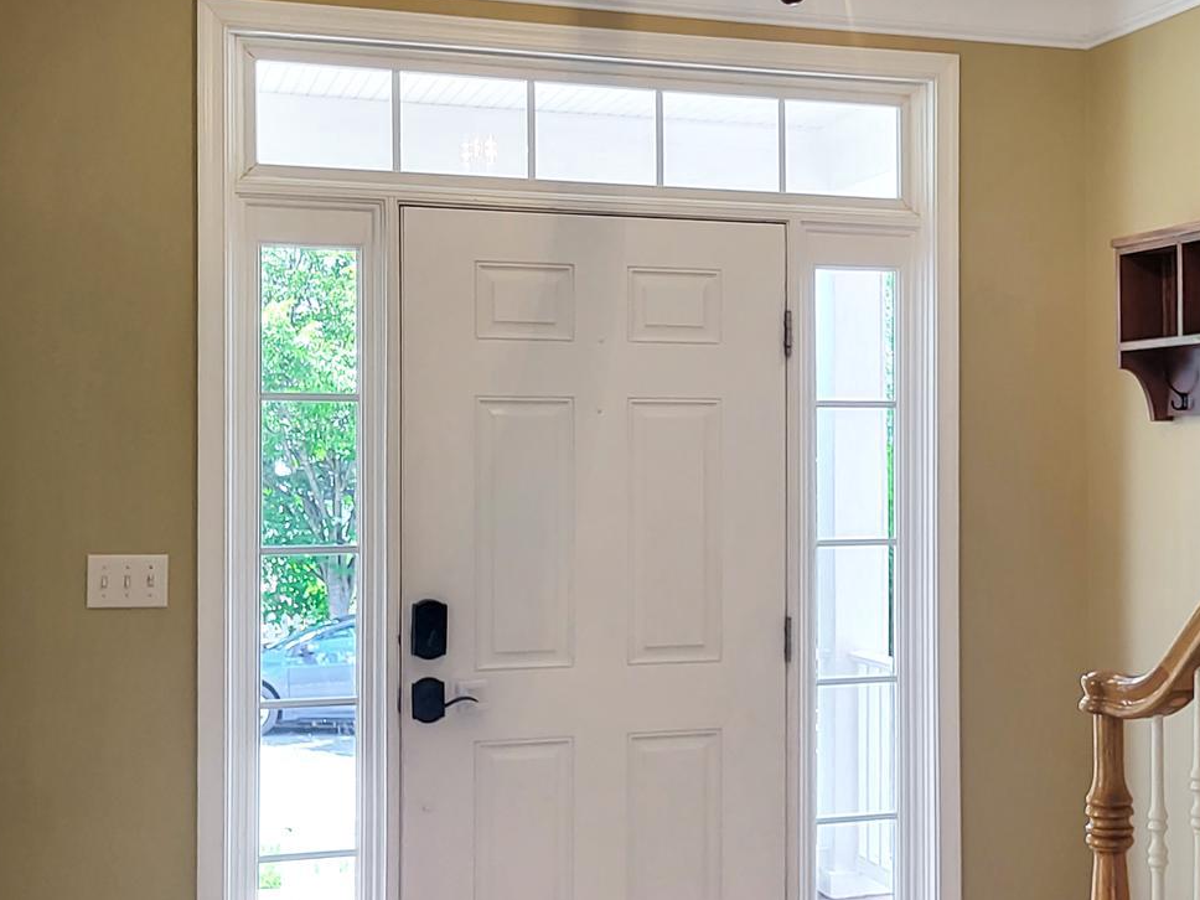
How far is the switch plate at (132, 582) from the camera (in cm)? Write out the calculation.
Edge pixels: (86, 581), (168, 581)
True size ≈ 17.8 cm
Size in pixels = 168 - 86 = 82 px
Focal length ≈ 1910 px
Distance from the camera = focal length × true size / size in pixels = 1910 × 17.8 / 82 = 414.6 cm
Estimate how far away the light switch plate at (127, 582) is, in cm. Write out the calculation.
Edge pixels: (85, 582), (168, 582)
True size ≈ 17.8 cm
Size in pixels = 168 - 85 = 83 px
Distance from the camera = focal length × true size / size in pixels = 1910 × 17.8 / 83 = 409.6 cm
